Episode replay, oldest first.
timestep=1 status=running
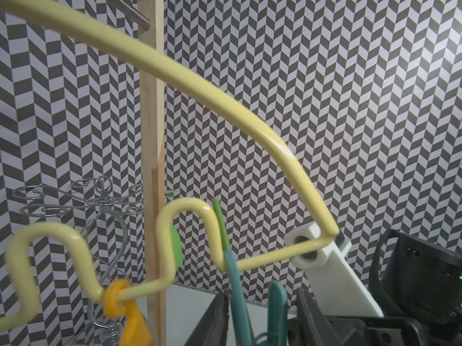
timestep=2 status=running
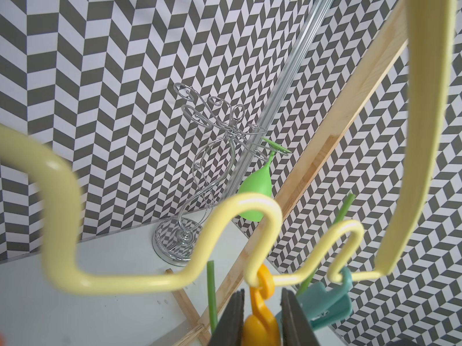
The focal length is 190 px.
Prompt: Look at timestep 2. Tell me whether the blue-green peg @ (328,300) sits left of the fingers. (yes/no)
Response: no

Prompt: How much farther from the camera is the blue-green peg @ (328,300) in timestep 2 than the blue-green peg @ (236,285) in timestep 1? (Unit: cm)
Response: 2.1 cm

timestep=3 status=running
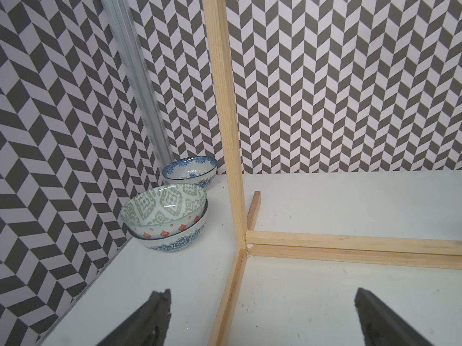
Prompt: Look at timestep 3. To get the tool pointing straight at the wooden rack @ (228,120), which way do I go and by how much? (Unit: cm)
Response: left by 2.4 cm and up by 5.4 cm

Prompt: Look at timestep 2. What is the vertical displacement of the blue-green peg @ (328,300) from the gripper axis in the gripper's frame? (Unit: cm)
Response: down by 1.3 cm

